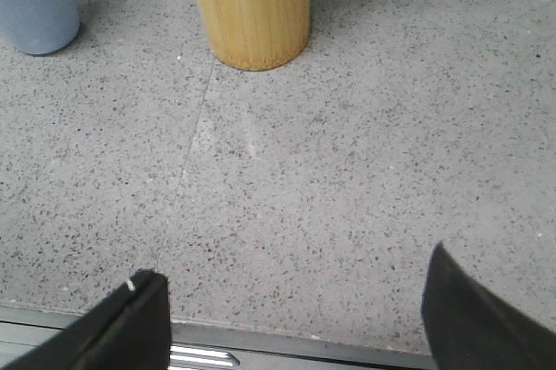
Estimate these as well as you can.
[request] Seen from my wrist camera, is the wooden holder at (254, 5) above or below my line, and how far, in millimetres? No need to be exact. Tell me briefly.
[reply] Estimate: 70 millimetres up.
[request] How far laterally do the gripper fingers have to travel to be aligned with the wooden holder, in millimetres? No need to be exact. Tell me briefly.
[reply] It's 24 millimetres to the left.
[request] Given the gripper's current pointing direction, how far ahead of the fingertips is the wooden holder, in millimetres? No need to be exact. Tell me briefly.
[reply] Around 206 millimetres to go.
